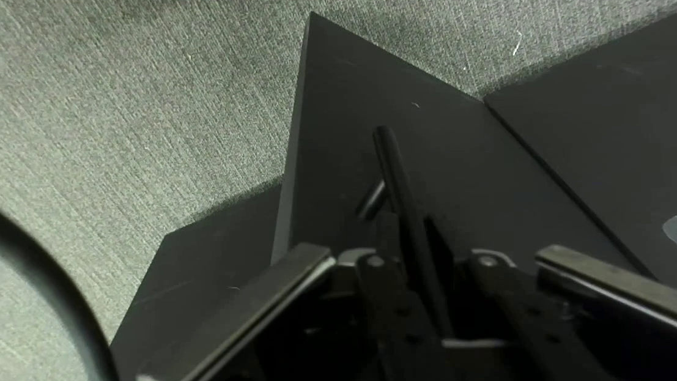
Question: Looking at this photo, is point (x=107, y=232) or point (x=266, y=240) farther from where the picture was taken?
Answer: point (x=107, y=232)

Question: How much farther from the viewer is point (x=453, y=35) than point (x=415, y=224) in cm? No need to be exact.
Answer: 65

Question: At what distance from the camera does point (x=477, y=3) appear in cm? No need to be exact.
Answer: 78

Question: Which one is closer up, point (x=54, y=0) or point (x=85, y=208)?
Answer: point (x=54, y=0)

